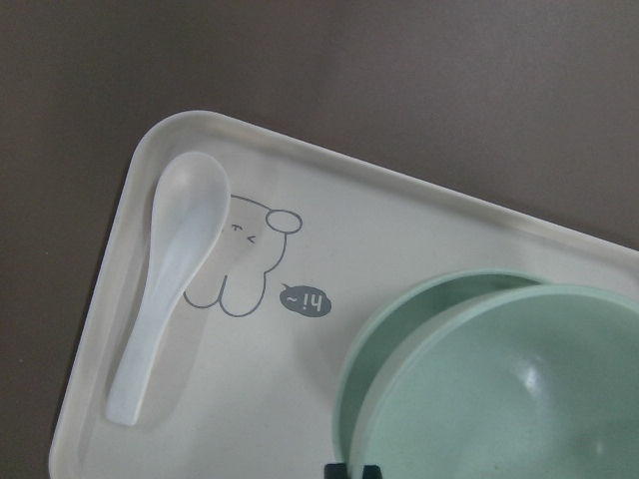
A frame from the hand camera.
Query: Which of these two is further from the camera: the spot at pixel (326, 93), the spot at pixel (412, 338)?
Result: the spot at pixel (326, 93)
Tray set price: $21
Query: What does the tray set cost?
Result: The tray set costs $21.
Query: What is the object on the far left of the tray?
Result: It is a spoon.
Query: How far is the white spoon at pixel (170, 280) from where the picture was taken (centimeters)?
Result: 23.0 centimetres
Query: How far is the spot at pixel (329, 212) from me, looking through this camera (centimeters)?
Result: 24.8 centimetres
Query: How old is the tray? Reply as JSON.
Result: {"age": null, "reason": "can't tell from the photo"}
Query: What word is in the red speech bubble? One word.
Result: Grey
